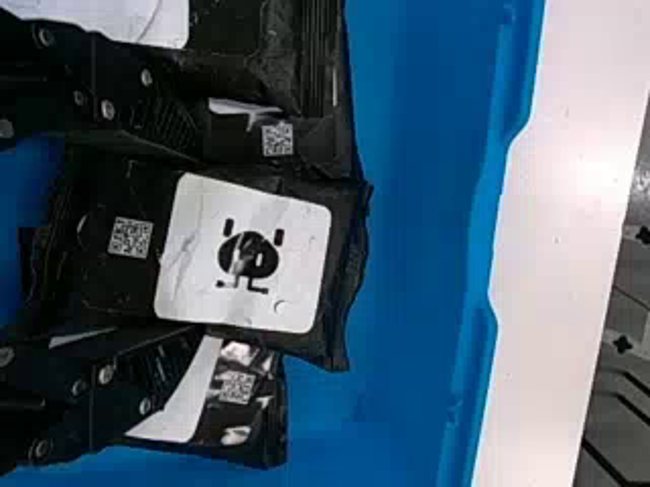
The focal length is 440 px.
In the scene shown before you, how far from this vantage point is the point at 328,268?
181 mm

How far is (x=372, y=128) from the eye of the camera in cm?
23.9

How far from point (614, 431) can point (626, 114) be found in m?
1.791

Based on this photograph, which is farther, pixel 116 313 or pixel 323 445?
pixel 323 445

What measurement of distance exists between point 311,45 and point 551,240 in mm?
226

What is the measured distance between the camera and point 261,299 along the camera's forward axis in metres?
0.177

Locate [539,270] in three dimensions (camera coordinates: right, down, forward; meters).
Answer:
(0.153, 0.020, 0.304)

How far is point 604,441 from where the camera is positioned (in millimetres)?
1609

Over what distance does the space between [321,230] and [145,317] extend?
0.074 m

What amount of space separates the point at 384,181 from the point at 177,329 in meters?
0.136

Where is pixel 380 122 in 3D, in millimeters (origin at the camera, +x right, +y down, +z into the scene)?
(31, -66, 239)

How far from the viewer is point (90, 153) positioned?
0.536 feet

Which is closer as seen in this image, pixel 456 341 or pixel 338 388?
pixel 456 341

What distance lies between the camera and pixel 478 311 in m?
0.197

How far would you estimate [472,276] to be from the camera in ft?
0.642

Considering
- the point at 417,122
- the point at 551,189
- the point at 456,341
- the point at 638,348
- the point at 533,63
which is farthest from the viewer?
the point at 638,348

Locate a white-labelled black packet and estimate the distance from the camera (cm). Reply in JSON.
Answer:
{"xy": [244, 252], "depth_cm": 17.1}

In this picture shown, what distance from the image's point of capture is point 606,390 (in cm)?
155.6
